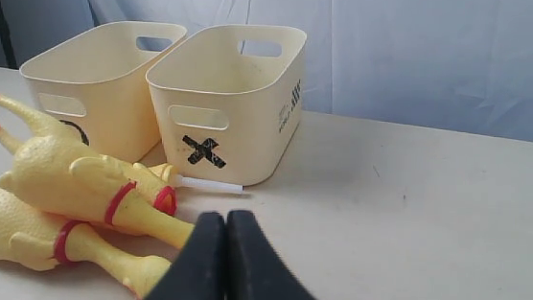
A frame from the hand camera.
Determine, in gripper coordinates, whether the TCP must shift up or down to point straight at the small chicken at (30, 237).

Down

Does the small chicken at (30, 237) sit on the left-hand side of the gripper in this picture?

Yes

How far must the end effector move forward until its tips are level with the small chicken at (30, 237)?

323 mm

